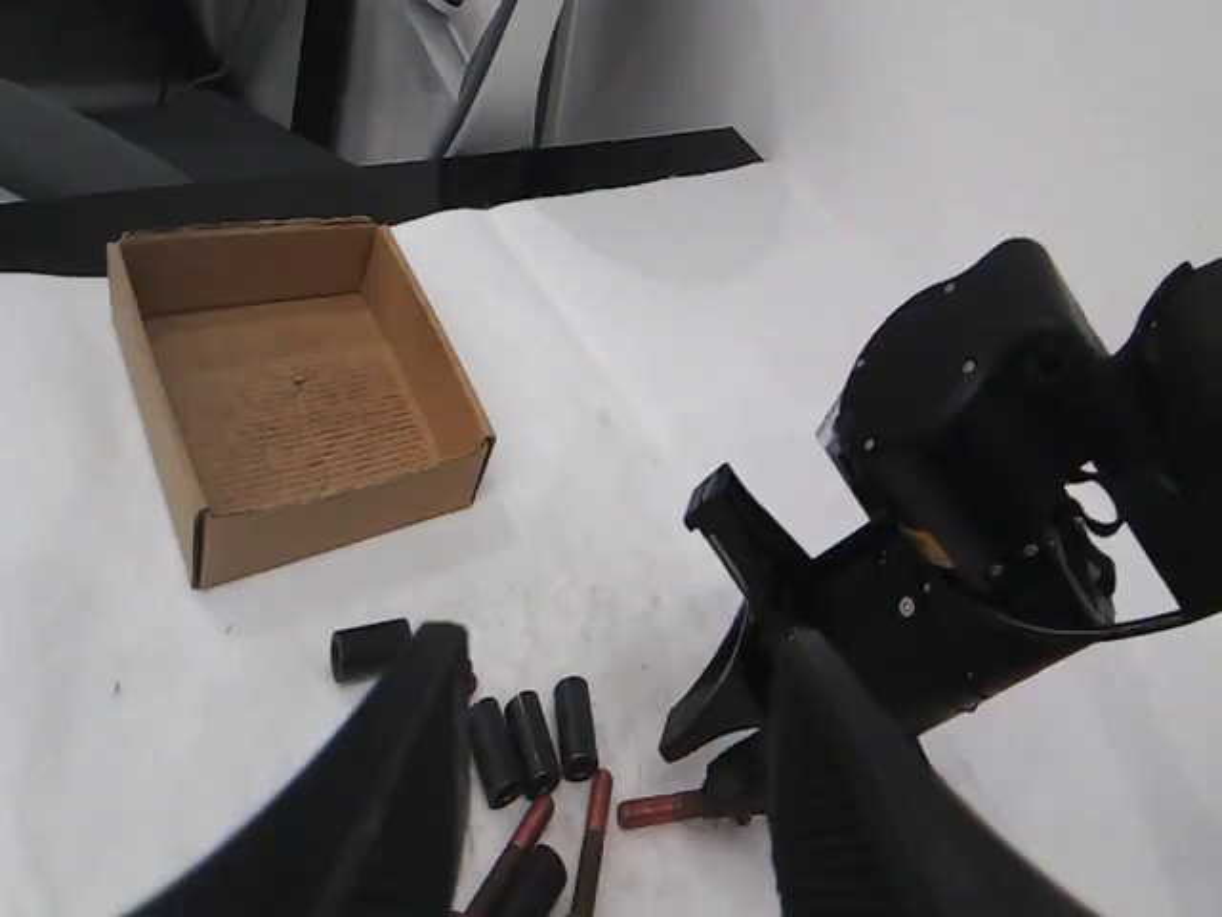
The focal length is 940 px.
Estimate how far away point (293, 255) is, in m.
0.450
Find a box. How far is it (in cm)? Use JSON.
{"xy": [287, 392], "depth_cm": 42.6}
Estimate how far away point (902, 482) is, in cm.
27.0
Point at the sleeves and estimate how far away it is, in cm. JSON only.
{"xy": [526, 747], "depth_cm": 34.4}
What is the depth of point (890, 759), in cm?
9.5
